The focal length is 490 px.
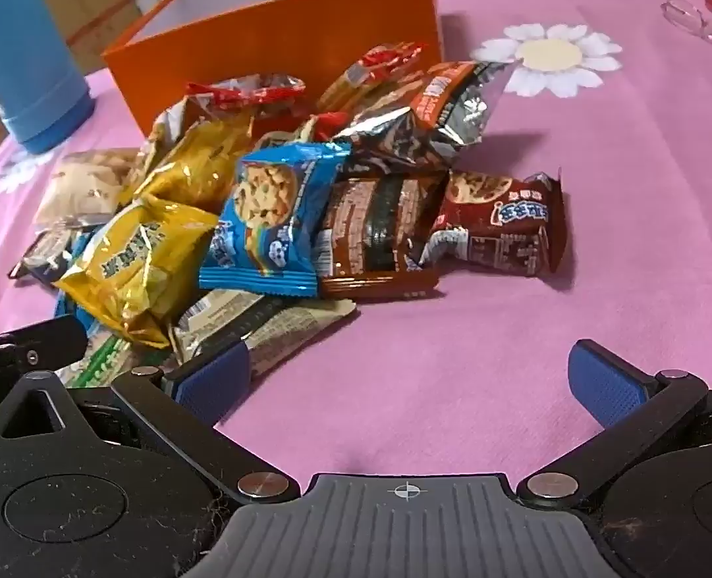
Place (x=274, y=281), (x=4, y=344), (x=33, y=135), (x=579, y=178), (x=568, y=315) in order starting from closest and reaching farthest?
(x=4, y=344) < (x=568, y=315) < (x=274, y=281) < (x=579, y=178) < (x=33, y=135)

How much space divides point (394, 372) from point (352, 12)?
250mm

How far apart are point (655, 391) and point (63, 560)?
103 millimetres

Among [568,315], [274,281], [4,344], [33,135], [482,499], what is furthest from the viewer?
[33,135]

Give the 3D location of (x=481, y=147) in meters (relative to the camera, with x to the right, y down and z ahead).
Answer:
(0.083, -0.094, 0.310)

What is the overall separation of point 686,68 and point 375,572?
435mm

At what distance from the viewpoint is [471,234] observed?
9.24 inches

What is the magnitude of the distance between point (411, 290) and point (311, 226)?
62 millimetres

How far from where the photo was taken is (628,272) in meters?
0.224

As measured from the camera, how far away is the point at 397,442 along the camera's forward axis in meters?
0.207

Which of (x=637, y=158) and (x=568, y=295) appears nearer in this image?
(x=568, y=295)

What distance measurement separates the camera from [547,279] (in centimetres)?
23.6

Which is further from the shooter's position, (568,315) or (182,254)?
(182,254)

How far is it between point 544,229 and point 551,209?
16 millimetres

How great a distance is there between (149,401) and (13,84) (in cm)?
58.6

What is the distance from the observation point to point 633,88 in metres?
0.312

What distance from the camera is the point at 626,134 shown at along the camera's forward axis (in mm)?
283

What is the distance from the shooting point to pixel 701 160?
0.252m

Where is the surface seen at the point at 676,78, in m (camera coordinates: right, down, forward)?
(0.255, -0.165, 0.307)

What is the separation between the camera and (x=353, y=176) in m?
0.290

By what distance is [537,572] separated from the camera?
0.044 m

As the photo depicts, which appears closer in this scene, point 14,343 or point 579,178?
point 14,343

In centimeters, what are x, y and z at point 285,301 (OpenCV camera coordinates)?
(-3.6, 0.6, 24.7)
